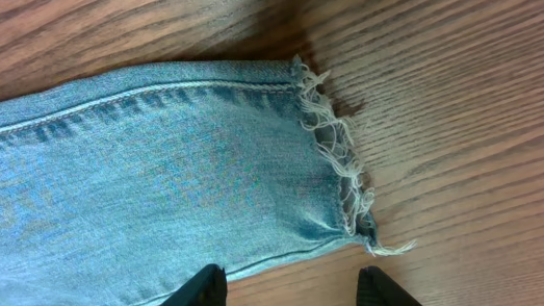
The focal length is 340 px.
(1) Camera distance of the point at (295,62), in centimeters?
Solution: 13.2 cm
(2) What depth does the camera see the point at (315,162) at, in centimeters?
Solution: 15.8 cm
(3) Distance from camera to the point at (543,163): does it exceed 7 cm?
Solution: yes
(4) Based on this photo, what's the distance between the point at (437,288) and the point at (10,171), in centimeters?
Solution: 26.1 cm
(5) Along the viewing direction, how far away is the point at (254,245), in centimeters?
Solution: 19.6 cm
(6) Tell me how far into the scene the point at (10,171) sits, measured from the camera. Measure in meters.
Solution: 0.174 m
